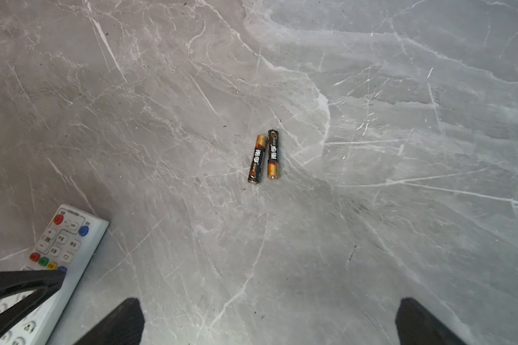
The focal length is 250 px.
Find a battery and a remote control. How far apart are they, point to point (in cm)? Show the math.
Battery: at (257, 160), depth ≈ 22.7 cm
Remote control: at (63, 250), depth ≈ 21.7 cm
Offset across the image ≈ 18.2 cm
Depth offset = 22.7 − 21.7 = 1.0 cm
Straight-line distance = √(offset across the image² + depth offset²) = √(18.2² + 1.0²) = 18.2 cm
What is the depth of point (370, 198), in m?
0.210
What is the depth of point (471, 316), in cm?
17.4
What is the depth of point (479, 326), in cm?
17.1
